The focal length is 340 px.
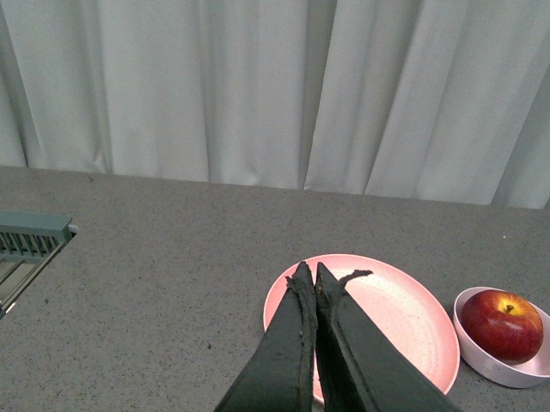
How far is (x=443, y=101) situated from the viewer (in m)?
0.606

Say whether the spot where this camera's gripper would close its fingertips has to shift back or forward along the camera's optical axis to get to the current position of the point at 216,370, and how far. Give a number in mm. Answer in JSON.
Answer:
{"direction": "forward", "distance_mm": 269}

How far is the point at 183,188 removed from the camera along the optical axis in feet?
2.276

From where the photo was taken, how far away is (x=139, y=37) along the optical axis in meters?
0.574

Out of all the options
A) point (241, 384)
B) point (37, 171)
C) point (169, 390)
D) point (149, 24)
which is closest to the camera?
point (241, 384)

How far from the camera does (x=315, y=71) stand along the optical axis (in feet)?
1.966

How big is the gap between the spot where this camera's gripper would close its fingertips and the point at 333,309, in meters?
0.024

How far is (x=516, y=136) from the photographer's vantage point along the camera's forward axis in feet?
2.058

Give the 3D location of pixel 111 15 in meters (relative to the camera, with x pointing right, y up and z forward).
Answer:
(-0.268, 0.322, 0.558)

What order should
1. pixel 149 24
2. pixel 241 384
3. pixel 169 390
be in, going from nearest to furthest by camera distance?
pixel 241 384, pixel 169 390, pixel 149 24

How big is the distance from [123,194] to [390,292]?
0.512 metres

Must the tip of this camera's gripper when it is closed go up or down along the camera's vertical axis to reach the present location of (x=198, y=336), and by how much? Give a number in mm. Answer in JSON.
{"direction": "down", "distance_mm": 131}

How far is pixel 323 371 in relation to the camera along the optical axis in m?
0.086

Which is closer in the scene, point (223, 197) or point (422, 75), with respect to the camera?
point (422, 75)

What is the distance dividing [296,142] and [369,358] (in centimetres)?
61.9

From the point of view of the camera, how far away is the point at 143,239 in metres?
0.555

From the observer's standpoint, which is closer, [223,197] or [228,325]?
[228,325]

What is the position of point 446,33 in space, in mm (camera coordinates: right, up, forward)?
(269, 278, 533)

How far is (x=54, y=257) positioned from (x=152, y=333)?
0.880 feet

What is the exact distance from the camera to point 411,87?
57.6 cm

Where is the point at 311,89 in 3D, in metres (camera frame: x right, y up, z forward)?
(0.066, 0.219, 0.617)

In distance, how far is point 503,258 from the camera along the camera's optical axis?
0.571m

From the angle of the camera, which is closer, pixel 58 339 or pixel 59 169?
pixel 58 339

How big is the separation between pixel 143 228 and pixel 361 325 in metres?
0.559

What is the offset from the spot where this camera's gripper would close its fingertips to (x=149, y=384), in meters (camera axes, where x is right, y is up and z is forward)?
(-0.141, -0.162, 0.252)

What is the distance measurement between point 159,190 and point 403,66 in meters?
0.499

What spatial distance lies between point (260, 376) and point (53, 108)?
2.487ft
